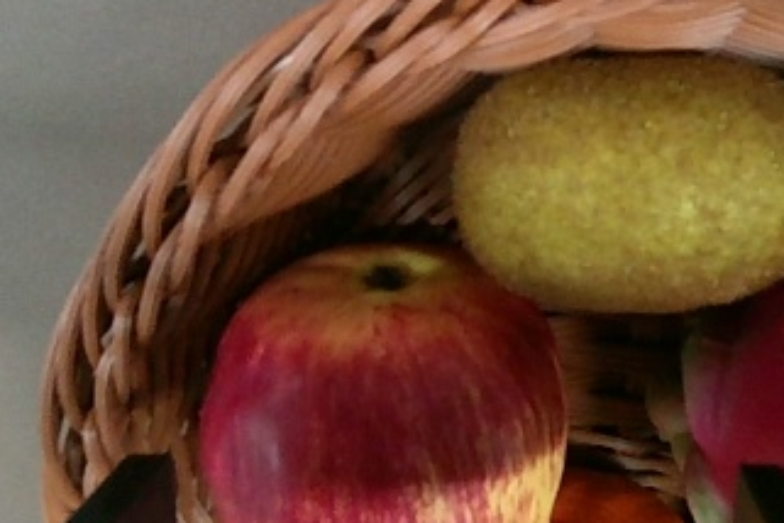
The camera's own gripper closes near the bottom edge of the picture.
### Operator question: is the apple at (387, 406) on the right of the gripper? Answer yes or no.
no

